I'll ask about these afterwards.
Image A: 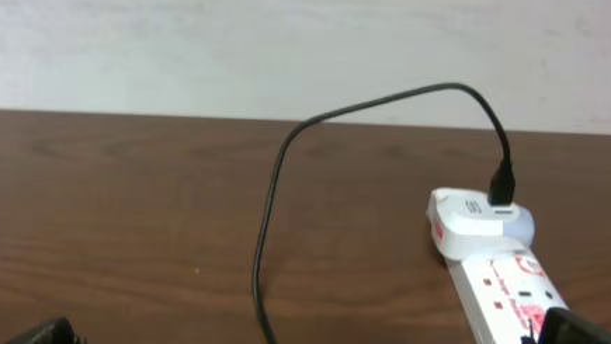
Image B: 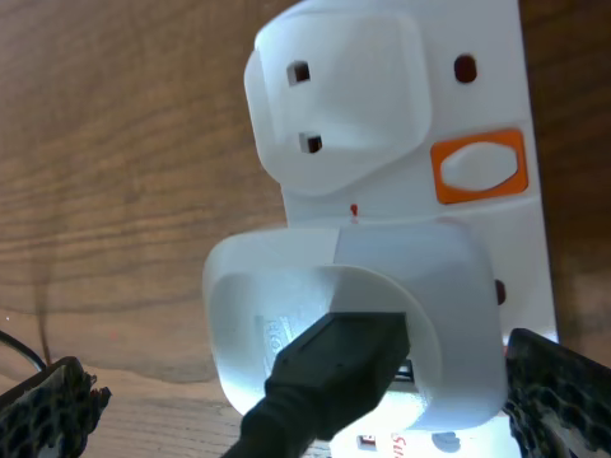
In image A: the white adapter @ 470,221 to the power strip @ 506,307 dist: 64 mm
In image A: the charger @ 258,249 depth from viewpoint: 357 mm
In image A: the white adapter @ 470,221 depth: 331 mm
